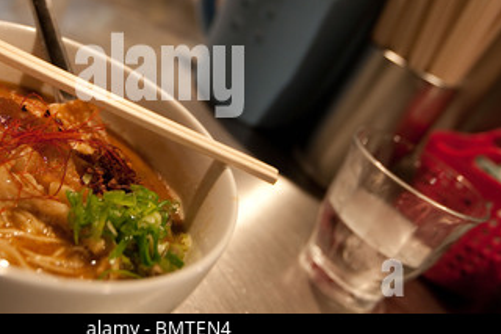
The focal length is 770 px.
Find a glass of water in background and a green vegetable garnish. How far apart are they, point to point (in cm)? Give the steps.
Glass of water in background: pixel (385, 220), depth ≈ 42.1 cm
Green vegetable garnish: pixel (129, 229), depth ≈ 30.5 cm
Gap in the image plane ≈ 13.7 cm
Depth gap = 42.1 − 30.5 = 11.6 cm
Straight-line distance = √(gap in the image plane² + depth gap²) = √(13.7² + 11.6²) = 18.0 cm
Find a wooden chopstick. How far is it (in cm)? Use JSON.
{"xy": [63, 79], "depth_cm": 32.9}
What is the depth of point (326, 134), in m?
0.527
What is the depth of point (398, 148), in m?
0.471
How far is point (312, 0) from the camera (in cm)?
50.1
